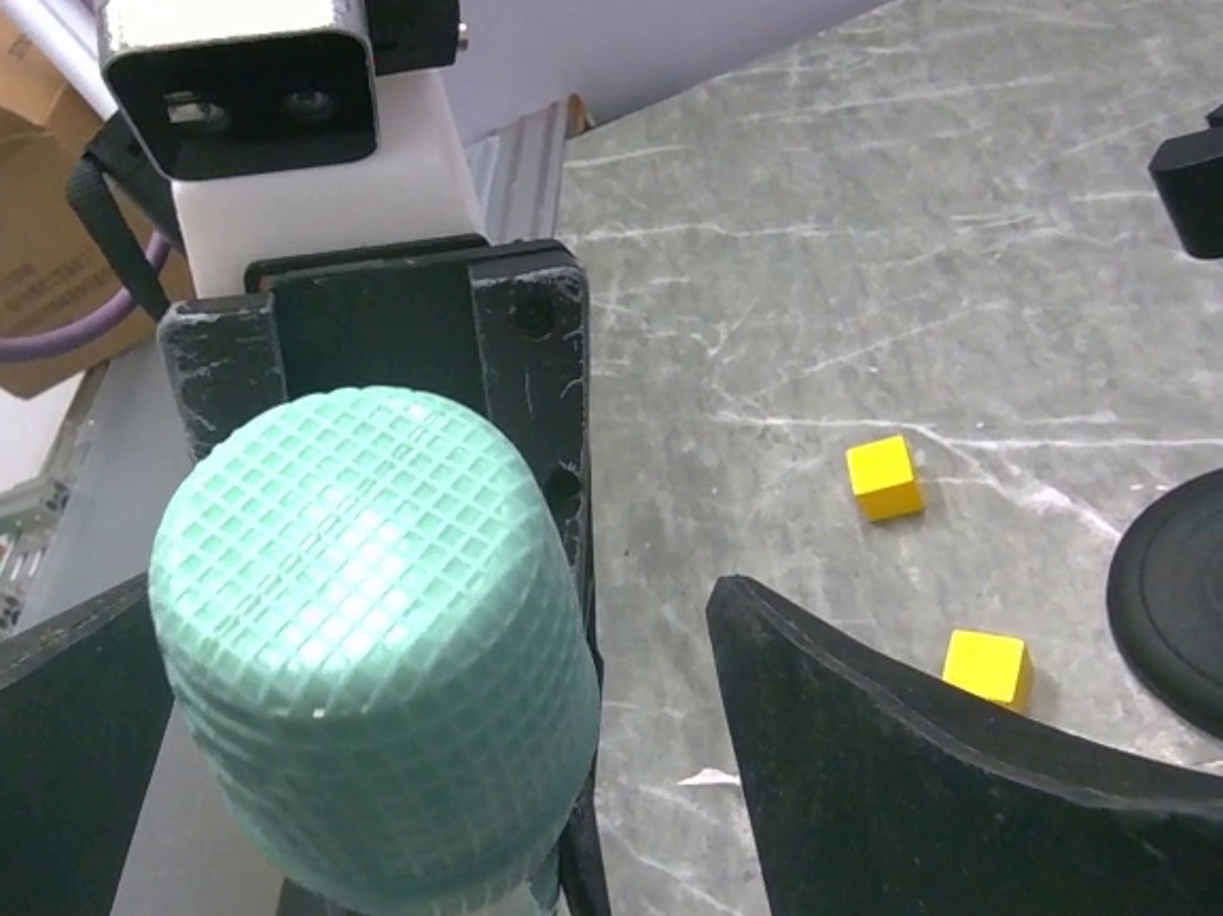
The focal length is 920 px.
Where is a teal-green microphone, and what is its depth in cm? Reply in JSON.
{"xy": [365, 603], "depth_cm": 7.3}
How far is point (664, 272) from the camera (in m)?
0.59
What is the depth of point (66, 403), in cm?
100.5
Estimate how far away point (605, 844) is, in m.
0.41
